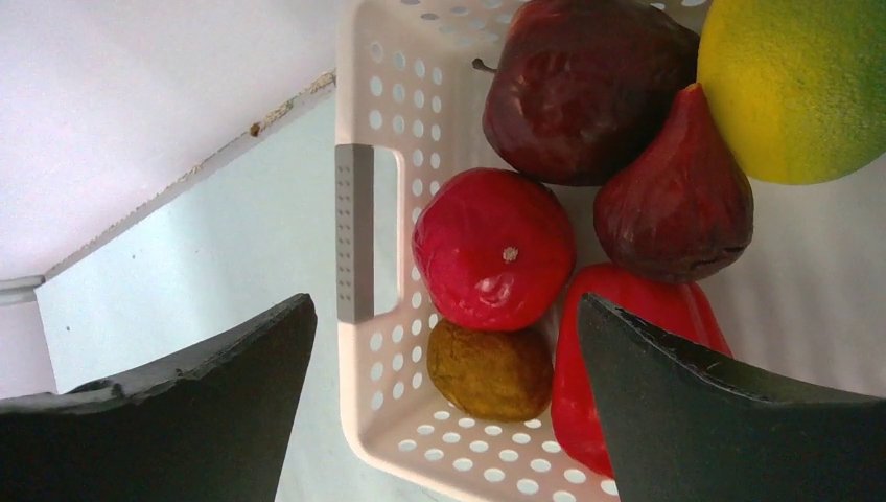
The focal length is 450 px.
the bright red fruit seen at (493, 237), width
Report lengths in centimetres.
6.7 cm
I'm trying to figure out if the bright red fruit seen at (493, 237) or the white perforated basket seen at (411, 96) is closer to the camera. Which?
the bright red fruit
